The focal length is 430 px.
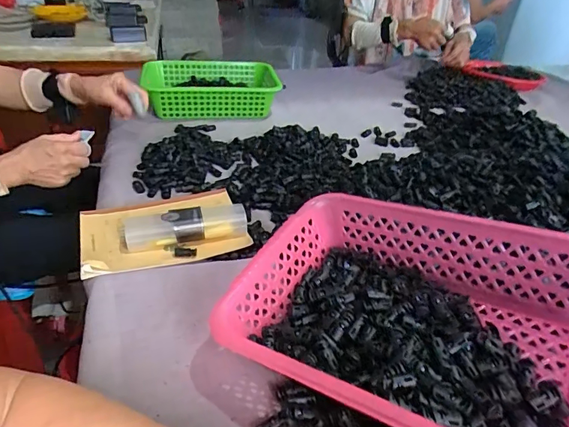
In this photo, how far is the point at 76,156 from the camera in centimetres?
72.0

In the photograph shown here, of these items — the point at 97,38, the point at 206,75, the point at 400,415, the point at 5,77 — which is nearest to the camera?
the point at 400,415

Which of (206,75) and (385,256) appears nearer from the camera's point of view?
(385,256)

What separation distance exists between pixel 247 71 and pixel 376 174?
24.00 inches

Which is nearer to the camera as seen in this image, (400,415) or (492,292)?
(400,415)

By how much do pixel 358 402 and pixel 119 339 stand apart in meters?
0.250

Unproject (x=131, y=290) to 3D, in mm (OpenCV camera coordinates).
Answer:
(-176, 88, 491)

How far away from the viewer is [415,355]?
34.0 centimetres

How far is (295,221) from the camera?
0.466 m

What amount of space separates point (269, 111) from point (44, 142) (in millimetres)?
487

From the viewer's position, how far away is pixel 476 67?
4.528 feet

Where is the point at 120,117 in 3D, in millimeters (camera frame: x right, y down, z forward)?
(-321, -187, 840)

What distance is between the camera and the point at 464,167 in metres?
0.623

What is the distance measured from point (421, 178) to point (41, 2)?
2286 millimetres

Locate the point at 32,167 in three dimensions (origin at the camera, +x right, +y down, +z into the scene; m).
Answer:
(-0.398, -0.073, 0.677)

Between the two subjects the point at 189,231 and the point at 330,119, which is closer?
the point at 189,231

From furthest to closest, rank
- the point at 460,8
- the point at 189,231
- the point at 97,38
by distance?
the point at 97,38, the point at 460,8, the point at 189,231

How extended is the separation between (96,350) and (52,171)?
1.314 ft

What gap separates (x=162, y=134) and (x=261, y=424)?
65.3cm

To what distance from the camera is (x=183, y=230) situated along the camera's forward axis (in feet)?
1.834

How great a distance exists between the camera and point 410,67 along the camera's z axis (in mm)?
1464

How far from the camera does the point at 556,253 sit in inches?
14.69

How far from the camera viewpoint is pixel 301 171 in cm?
70.5
